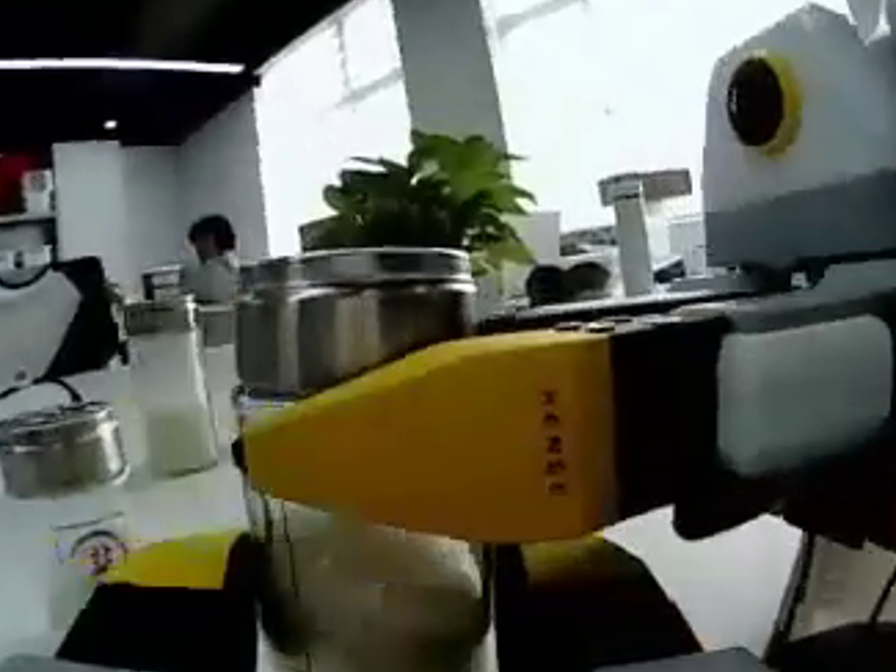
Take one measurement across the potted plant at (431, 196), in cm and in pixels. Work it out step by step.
True span ~ 34.3 cm
Edges: (338, 183), (524, 209)
Span in pixels = sqrt((524 - 338)**2 + (209 - 183)**2) = 188 px
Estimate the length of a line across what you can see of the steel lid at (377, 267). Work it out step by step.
True span ~ 3.7 cm
Edges: (240, 274), (469, 263)
Span in pixels = sqrt((469 - 240)**2 + (274 - 263)**2) = 229 px
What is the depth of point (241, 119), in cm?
462.4
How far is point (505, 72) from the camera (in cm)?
272.0
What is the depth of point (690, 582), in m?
0.155
